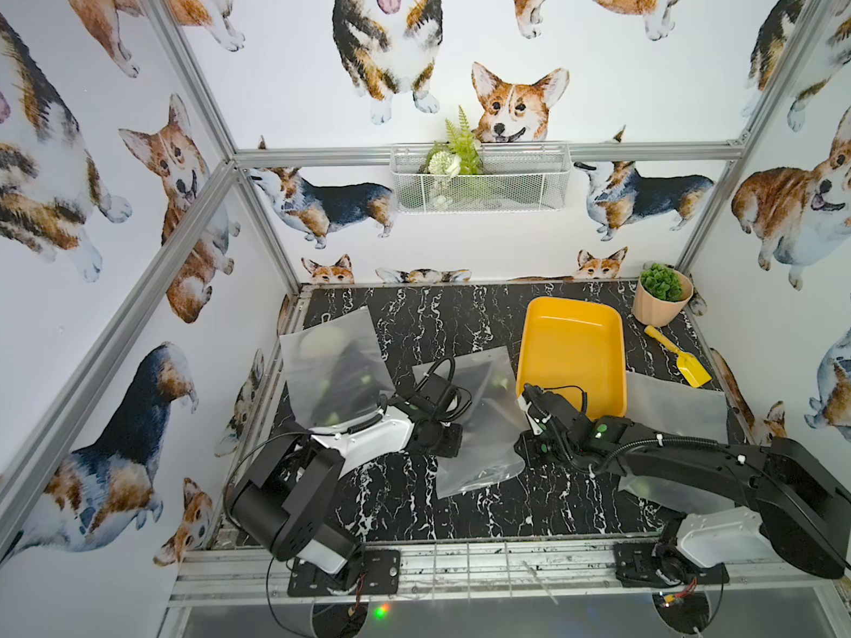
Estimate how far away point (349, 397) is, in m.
0.963
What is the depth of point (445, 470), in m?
0.864
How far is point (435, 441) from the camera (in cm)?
76.8
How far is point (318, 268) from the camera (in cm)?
122.9
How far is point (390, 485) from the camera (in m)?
0.861
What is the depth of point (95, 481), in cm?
58.9
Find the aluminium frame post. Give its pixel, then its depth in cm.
(227, 178), 92.0 cm
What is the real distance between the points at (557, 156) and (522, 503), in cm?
77.6
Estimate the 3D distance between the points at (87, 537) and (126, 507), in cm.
7.0
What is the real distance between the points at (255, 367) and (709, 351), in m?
1.238
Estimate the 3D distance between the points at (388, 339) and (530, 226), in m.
0.506
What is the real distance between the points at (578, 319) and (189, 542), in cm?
102.0
